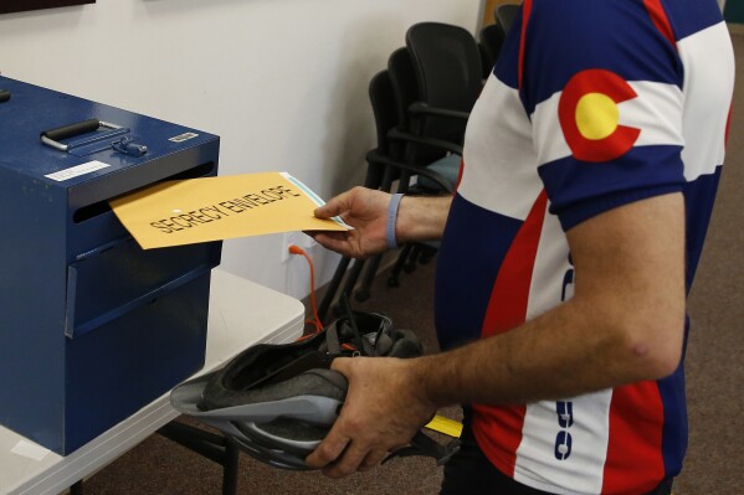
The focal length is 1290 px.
What would a ruler say the blue wristband at (393, 221) is, lengthwise (m)?
Answer:
0.07 metres
real length of the black bicycle helmet at (294, 391) (m)?
Answer:
0.26 metres
Which is closer to the camera if you compare the yellow envelope at (220, 210) and the blue wristband at (393, 221)?
Answer:
the yellow envelope
I want to know how far the yellow envelope at (220, 210) is from the black bicycle helmet at (294, 391). (Unit: m)
Answer:
0.21 metres
